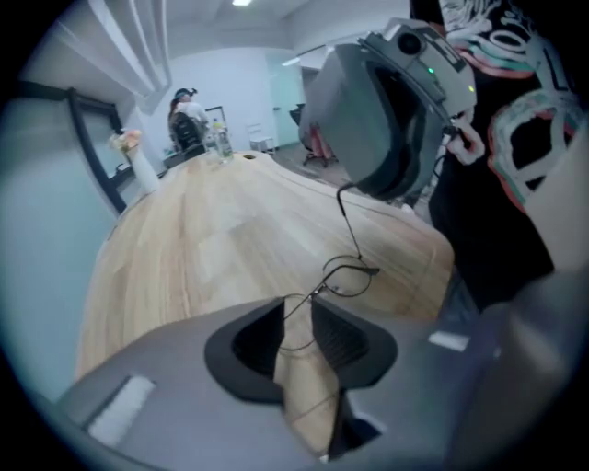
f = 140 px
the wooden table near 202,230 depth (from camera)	9.1 inches.
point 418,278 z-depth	5.1 inches.
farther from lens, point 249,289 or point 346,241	Point 346,241.
